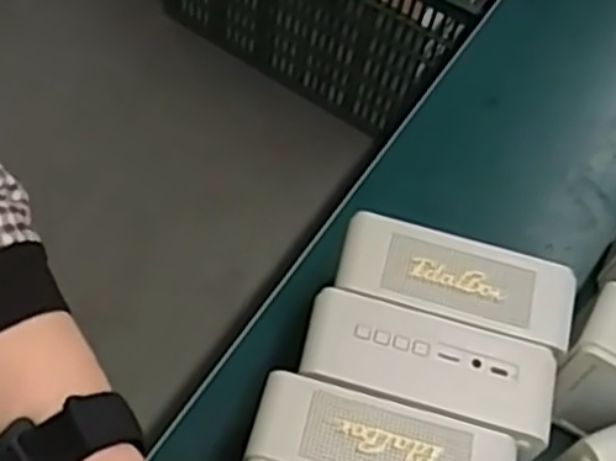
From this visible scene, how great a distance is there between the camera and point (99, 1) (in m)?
1.89

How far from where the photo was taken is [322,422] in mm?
457

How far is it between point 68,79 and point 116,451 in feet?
5.64

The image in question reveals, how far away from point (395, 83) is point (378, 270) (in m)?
1.04

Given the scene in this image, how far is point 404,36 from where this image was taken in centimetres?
140.8

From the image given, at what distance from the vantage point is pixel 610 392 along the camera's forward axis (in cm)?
51.7

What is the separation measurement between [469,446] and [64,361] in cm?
22.7

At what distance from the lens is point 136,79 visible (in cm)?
187.4

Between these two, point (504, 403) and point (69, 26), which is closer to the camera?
point (504, 403)

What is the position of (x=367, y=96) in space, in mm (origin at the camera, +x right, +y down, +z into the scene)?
(111, -253, 1582)

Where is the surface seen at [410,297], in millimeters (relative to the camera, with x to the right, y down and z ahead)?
(59, 38, 501)

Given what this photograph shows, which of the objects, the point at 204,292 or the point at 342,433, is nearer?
the point at 342,433

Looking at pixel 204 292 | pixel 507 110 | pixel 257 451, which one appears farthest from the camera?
pixel 204 292

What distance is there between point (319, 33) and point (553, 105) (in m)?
0.82

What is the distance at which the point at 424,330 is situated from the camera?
1.603ft

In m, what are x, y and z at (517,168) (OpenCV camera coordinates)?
(0.169, -0.051, 0.692)

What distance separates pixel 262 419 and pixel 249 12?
1.24 m

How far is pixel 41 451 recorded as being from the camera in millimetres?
323

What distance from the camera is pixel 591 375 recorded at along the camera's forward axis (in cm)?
52.0

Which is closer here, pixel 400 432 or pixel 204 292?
pixel 400 432

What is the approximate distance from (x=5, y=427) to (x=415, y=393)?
0.735ft

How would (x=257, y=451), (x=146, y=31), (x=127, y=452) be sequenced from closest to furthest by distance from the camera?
1. (x=127, y=452)
2. (x=257, y=451)
3. (x=146, y=31)

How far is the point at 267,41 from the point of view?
5.283ft
